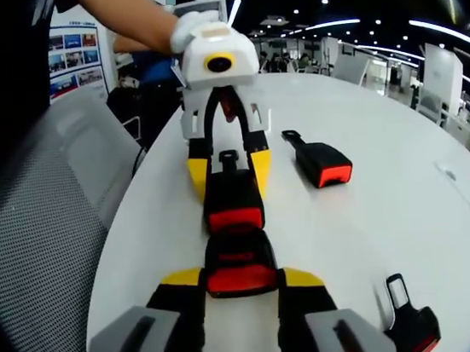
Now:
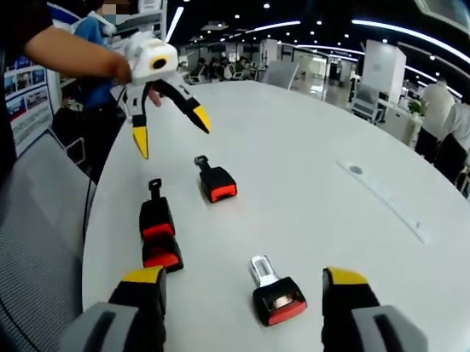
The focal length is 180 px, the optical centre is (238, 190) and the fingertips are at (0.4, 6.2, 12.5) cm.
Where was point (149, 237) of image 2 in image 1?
[221, 226]
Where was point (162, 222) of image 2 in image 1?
[244, 206]
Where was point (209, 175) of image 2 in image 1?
[310, 150]
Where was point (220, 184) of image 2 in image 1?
[331, 163]
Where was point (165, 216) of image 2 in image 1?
[249, 197]
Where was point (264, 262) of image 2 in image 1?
[400, 284]
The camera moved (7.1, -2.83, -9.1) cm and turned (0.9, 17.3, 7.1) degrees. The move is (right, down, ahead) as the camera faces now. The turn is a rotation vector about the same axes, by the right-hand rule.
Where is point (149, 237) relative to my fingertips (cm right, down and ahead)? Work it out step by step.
Match in image 1: (221, 226)
Lens distortion: too large to triangulate
Depth ≈ 22.1 cm
Right of the camera ≈ -12.2 cm
Down from the camera ≈ 6.5 cm
From the fingertips = (right, down, depth) - fingertips = (-12.2, 6.5, 22.1) - (0.4, 6.2, 12.5) = (-12.6, 0.3, 9.6) cm
Between the fingers? no
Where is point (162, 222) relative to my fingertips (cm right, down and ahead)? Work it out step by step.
Match in image 1: (244, 206)
Lens distortion: too large to triangulate
Depth ≈ 23.1 cm
Right of the camera ≈ -10.5 cm
Down from the camera ≈ 4.4 cm
From the fingertips = (right, down, depth) - fingertips = (-10.5, 4.4, 23.1) - (0.4, 6.2, 12.5) = (-10.9, -1.8, 10.6) cm
Between the fingers? no
